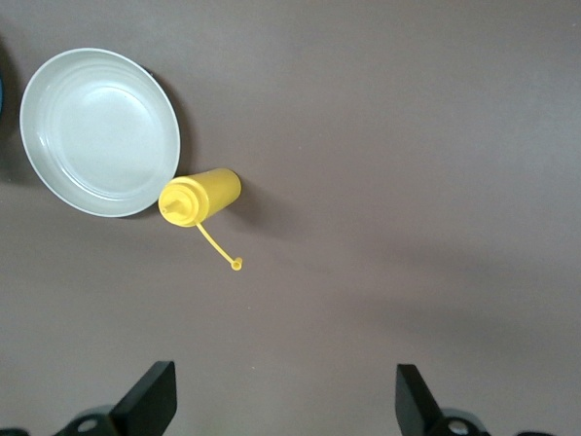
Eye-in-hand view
gripper to the yellow squeeze bottle @ column 191, row 199 move?? left right up down fwd back
Travel 3.9 in left, 2.8 in up and 7.5 in forward.
